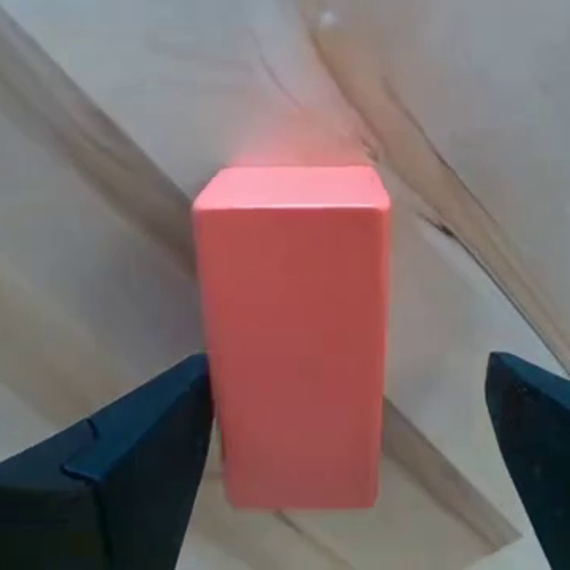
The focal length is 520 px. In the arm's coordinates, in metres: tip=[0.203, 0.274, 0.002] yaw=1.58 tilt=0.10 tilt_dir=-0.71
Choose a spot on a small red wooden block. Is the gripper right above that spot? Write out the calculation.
Small red wooden block: at (290, 336)
Going straight down, the gripper lands at: (356, 374)
Offset right in the image ≈ -0.012 m
Offset up in the image ≈ 0.020 m
Image right, in the arm's axes = (cos(yaw), sin(yaw)) = (cos(1.58), sin(1.58)) = (-0.009, 1.000)
Image up, in the arm's axes = (-sin(yaw), cos(yaw)) = (-1.000, -0.009)
Move = offset right * image right + offset up * image up = -0.012 * (-0.009, 1.000) + 0.020 * (-1.000, -0.009) = (-0.020, -0.012) m
Target = tip + move = (0.203, 0.274) + (-0.020, -0.012) = (0.183, 0.262) m
Length of the move = sqrt((-0.020)^2 + (-0.012)^2) = 0.023 m
Lined up (within 0.02 m)? 0.023 >= 0.02, so no
